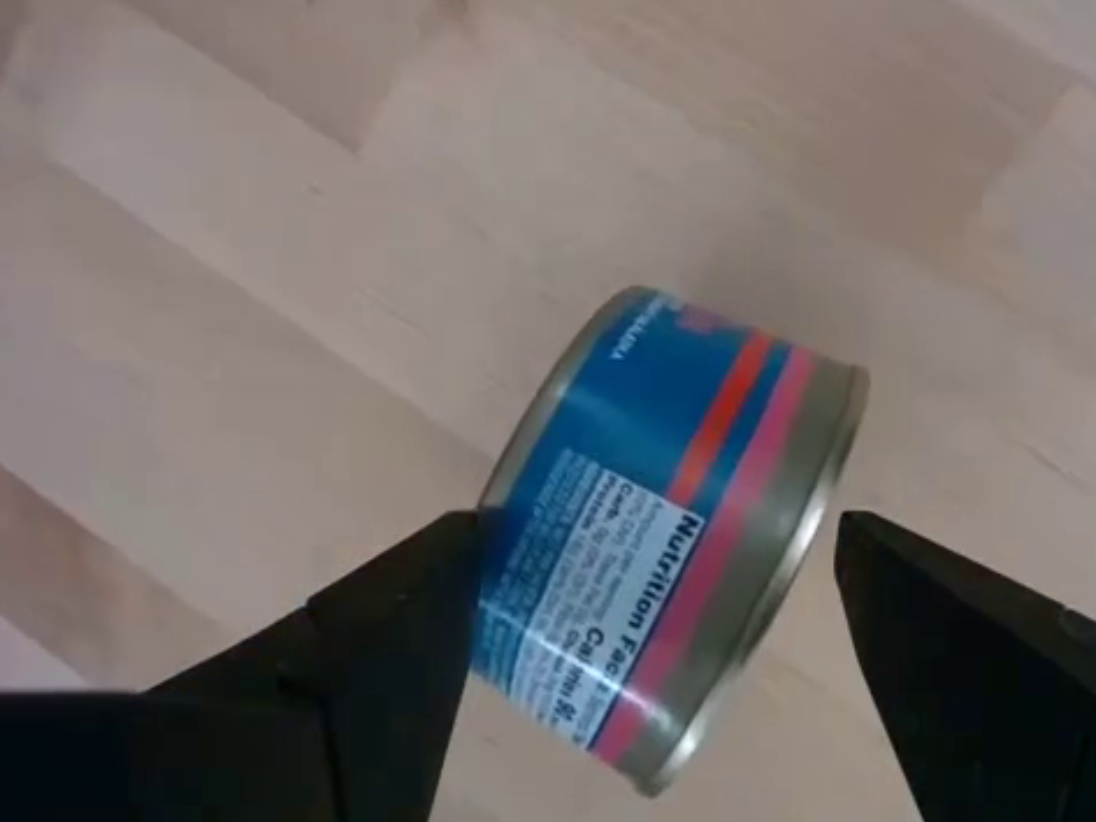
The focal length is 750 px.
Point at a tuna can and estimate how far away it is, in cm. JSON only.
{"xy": [658, 491], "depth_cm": 10.4}
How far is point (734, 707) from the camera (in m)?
0.205
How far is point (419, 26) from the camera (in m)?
0.200
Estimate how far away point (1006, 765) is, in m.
0.069
